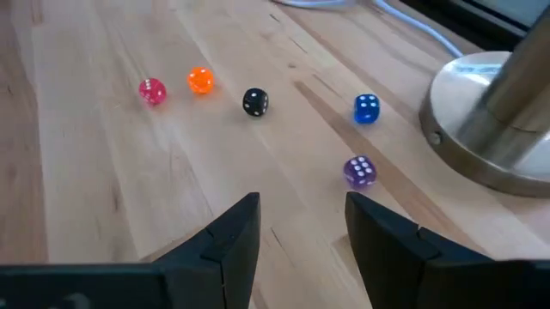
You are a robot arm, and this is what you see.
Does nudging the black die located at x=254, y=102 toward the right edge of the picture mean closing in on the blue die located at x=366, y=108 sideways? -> Yes
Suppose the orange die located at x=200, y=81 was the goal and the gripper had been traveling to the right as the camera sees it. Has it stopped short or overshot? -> Overshot
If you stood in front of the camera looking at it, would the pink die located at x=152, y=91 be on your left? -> No
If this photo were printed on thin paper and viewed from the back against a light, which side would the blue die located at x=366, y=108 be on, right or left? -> Left
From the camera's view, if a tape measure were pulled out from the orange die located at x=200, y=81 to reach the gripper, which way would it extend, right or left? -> Right
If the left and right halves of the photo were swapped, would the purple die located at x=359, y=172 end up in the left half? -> Yes
